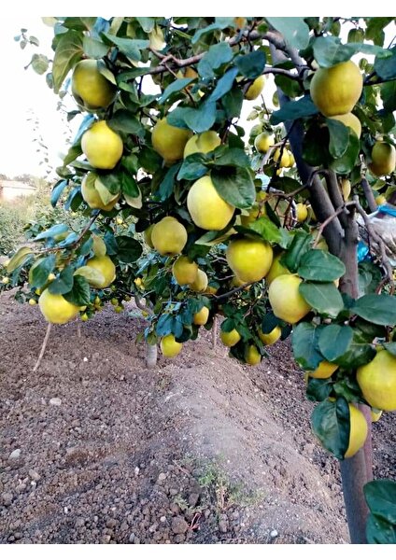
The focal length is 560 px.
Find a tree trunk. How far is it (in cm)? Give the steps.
Pixel: (348, 285)
Edges: (281, 53), (363, 542)
Size in the image = √((363 − 281)² + (542 − 53)²) = 496 px
Real size ≈ 91.2 cm
Distance from the camera = focal length × real size / size in the image = 560 × 91.2 / 496 = 103.0 cm
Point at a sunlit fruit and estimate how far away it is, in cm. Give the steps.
Pixel: (336, 89)
Edges: (318, 109), (357, 66)
Size in the image = √((357 − 318)² + (109 − 66)²) = 58 px
Real size ≈ 8.4 cm
Distance from the camera = focal length × real size / size in the image = 560 × 8.4 / 58 = 81.1 cm
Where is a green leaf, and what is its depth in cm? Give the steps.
Pixel: (66, 56)
Edges: (54, 91), (76, 31)
Size in the image = √((76 − 54)² + (91 − 31)²) = 64 px
Real size ≈ 10.3 cm
Distance from the camera = focal length × real size / size in the image = 560 × 10.3 / 64 = 90.1 cm
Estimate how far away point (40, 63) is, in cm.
117.2
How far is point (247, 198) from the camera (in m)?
0.830
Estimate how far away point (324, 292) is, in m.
0.819
